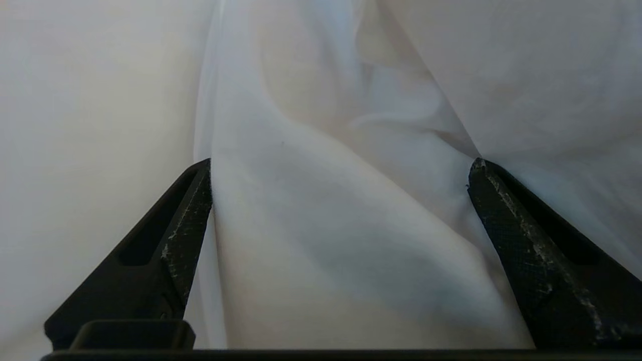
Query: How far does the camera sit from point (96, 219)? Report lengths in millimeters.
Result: 131
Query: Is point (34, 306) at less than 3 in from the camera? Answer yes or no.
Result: no
